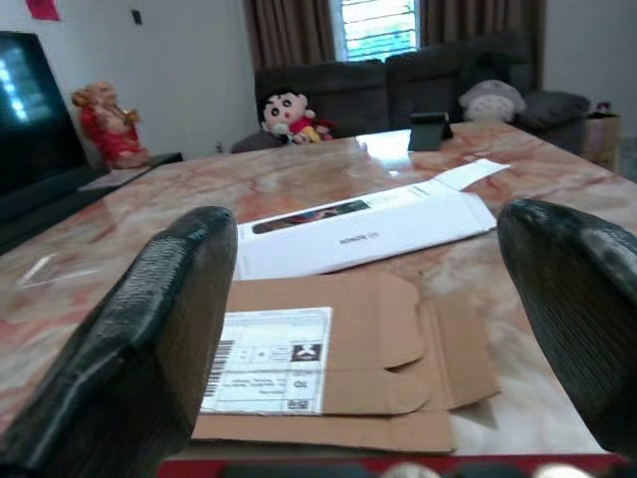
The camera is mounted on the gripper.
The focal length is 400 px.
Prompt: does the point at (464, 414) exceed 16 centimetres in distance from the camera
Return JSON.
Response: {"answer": true}

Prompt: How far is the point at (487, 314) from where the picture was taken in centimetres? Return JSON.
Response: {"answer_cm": 29.7}

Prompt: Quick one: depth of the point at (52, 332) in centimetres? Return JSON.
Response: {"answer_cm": 37.5}

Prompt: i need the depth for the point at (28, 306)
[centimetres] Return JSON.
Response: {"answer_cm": 43.2}

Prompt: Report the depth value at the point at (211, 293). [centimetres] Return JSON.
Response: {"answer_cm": 8.0}

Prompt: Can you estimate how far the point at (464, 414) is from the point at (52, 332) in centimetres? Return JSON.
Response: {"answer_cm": 36.3}

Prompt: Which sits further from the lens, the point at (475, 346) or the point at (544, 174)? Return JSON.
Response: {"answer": "point at (544, 174)"}

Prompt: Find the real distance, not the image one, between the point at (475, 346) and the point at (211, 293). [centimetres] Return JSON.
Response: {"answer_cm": 23.2}

